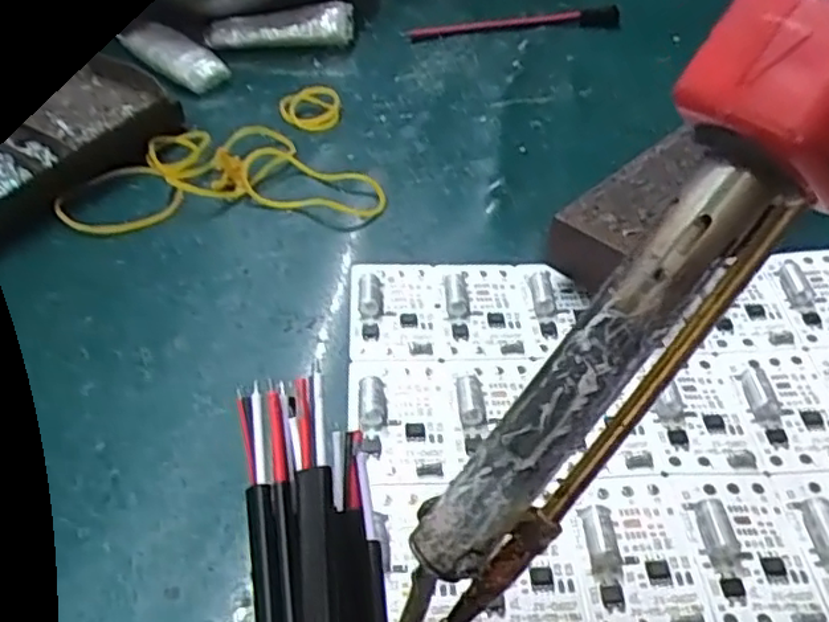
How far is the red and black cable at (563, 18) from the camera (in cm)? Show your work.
Edges: (409, 31), (619, 16)
True size: about 10.0 cm
Apparent size = sqrt((619 - 409)^2 + (31 - 16)^2) = 211 px
Focal length: about 780 px
Distance from the camera = focal length * true size / apparent size = 780 * 10.0 / 211 = 37.0 cm
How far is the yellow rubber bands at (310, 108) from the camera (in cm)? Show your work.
Edges: (278, 108), (342, 108)
True size: about 2.5 cm
Apparent size = 342 - 278 = 64 px
Distance from the camera = focal length * true size / apparent size = 780 * 2.5 / 64 = 30.5 cm
